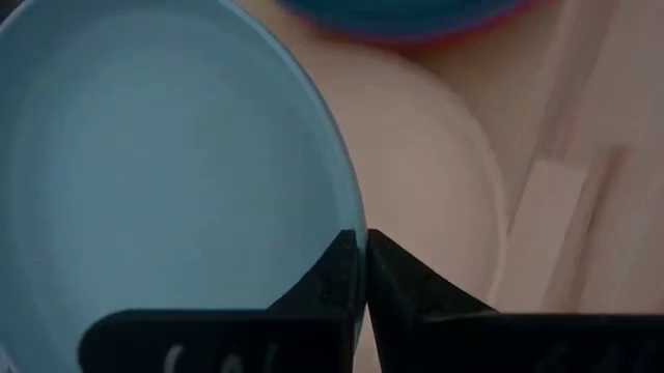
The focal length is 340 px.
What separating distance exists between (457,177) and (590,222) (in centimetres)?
11.4

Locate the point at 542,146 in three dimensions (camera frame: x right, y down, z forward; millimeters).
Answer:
(180, -38, 289)

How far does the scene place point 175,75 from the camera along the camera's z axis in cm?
12.6

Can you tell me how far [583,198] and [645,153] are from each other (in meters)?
0.06

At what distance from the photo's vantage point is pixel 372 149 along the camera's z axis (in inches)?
13.07

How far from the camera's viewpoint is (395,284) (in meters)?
0.07

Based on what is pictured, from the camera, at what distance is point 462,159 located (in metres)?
0.31

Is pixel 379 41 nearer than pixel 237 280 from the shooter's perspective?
No

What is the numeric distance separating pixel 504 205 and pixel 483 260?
53 millimetres

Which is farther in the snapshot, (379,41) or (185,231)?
(379,41)

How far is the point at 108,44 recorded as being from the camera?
129mm

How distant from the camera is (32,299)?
151 mm

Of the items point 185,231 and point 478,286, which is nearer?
point 185,231

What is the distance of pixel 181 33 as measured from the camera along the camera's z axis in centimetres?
12.1

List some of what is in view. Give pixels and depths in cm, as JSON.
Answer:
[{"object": "light blue plate", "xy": [157, 155], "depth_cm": 13.4}, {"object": "cream plate", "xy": [436, 155], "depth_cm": 31.5}]

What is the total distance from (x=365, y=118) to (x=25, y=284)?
0.28m

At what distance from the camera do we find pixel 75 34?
0.13 metres

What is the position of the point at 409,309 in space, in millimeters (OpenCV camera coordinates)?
(14, 22, 63)
